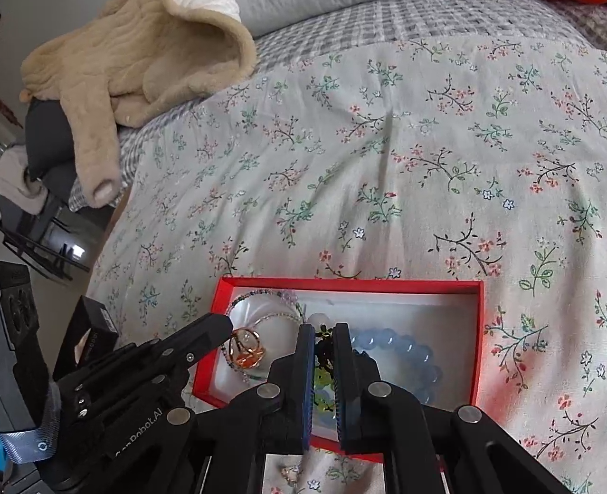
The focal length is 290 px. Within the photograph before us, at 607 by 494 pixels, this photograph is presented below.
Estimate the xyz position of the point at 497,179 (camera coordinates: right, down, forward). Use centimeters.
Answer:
(15.6, -5.7, 19.5)

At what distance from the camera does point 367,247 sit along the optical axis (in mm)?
228

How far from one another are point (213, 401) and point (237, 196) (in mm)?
239

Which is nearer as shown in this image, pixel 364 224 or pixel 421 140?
pixel 364 224

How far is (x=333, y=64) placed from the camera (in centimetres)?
33.8

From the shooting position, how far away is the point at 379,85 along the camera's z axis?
0.312 m

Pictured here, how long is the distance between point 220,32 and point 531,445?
808 millimetres

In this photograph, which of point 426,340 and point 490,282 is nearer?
point 426,340

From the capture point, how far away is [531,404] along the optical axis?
118 mm

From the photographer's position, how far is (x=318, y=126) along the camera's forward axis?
35.8 cm

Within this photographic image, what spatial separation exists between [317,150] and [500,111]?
22.4 cm

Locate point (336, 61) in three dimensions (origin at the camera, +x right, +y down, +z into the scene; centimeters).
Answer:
(4.0, -25.1, 33.6)

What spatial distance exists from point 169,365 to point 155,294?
230 millimetres

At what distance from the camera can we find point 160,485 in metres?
0.039

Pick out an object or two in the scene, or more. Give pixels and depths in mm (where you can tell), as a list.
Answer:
- black box (91, 327): 327 mm
- gold ring (248, 351)
- blue bead bracelet (409, 351)
- beige blanket (143, 47): 659 mm

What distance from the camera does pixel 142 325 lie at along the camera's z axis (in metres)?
0.320

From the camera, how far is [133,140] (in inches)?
28.31

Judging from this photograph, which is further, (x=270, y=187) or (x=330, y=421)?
(x=270, y=187)
